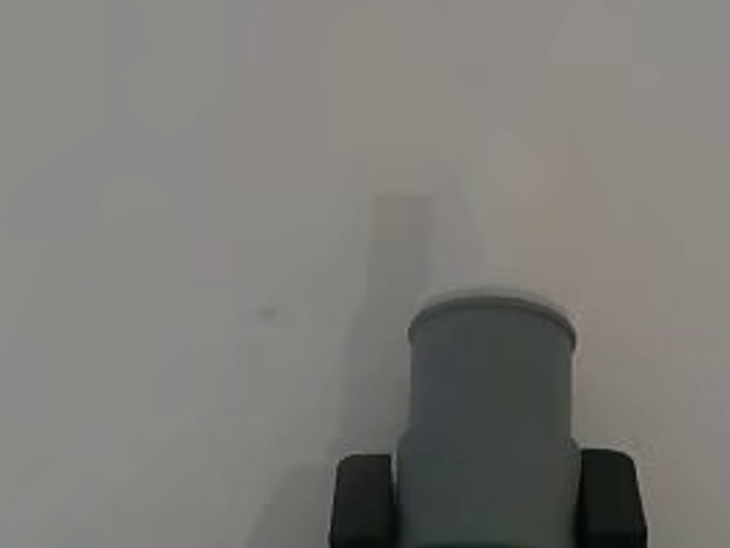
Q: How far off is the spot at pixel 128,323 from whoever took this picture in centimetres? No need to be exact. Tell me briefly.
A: Maybe 20 cm.
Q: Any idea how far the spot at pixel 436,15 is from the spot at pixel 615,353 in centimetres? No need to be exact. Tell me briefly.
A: Roughly 8 cm.
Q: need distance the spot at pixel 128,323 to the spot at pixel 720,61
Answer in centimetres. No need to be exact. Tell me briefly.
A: Roughly 13 cm.
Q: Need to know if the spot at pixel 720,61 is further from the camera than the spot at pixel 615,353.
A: yes
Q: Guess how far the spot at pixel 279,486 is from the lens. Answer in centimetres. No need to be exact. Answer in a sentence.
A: The camera is 19 cm from the spot at pixel 279,486.
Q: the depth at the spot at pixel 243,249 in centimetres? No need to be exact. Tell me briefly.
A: 21 cm.
